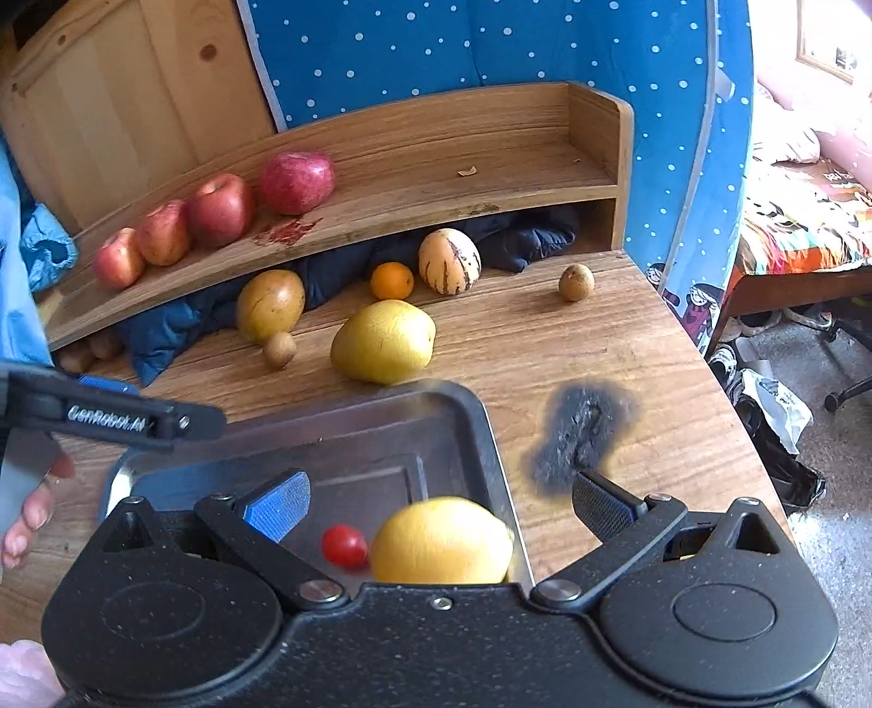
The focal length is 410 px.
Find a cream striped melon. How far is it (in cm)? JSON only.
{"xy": [448, 262], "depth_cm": 29.8}
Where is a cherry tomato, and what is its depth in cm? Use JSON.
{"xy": [344, 545], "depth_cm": 19.4}
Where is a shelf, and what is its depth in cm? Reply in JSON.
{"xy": [491, 180], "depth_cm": 31.3}
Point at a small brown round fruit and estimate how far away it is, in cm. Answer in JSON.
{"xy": [279, 349], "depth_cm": 29.6}
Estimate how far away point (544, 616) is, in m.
0.051
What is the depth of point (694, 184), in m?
0.338
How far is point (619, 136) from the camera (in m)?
0.254
